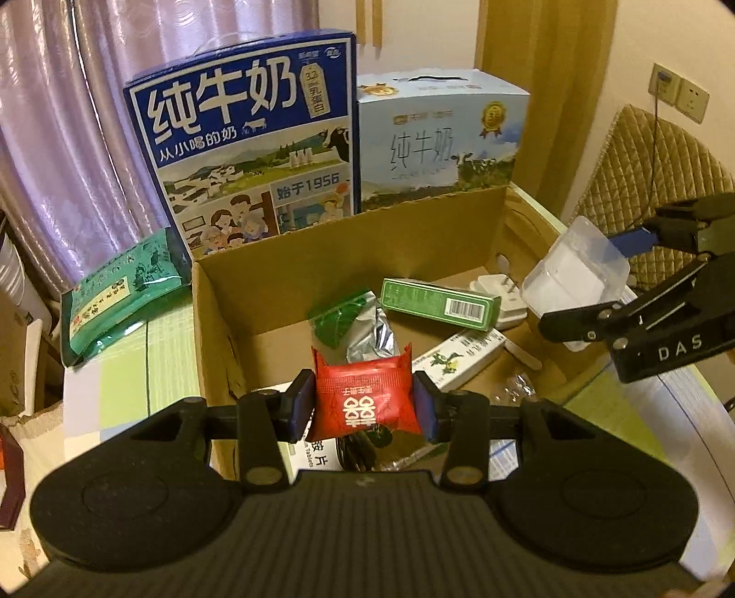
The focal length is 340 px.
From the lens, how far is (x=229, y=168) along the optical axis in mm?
312

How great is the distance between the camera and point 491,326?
1.021ft

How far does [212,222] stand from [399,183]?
9.30 inches

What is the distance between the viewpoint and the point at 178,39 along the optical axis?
77.5 centimetres

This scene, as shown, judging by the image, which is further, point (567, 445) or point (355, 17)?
point (355, 17)

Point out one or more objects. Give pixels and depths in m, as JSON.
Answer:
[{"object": "red packet", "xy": [365, 399], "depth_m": 0.131}, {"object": "green carton", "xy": [439, 304], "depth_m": 0.323}, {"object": "open box", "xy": [322, 272], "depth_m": 0.337}, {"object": "foil bag", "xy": [372, 338], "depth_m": 0.333}]

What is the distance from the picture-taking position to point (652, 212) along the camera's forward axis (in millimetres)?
613

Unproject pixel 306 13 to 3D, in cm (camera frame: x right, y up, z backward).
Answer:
(-20.6, 97.6, -88.2)

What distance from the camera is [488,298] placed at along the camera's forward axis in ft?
0.984

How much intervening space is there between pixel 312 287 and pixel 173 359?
0.189 meters

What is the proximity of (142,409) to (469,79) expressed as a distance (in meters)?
0.593

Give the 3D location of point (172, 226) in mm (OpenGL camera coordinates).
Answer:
(-210, 74, -326)

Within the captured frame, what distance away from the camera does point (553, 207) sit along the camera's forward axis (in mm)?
934

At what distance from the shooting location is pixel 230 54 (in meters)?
0.229

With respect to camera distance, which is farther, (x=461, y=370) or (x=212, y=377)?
(x=461, y=370)

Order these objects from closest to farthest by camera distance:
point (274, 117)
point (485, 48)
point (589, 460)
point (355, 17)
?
1. point (589, 460)
2. point (274, 117)
3. point (485, 48)
4. point (355, 17)

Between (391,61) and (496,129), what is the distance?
0.444m

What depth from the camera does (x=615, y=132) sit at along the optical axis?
0.630 metres
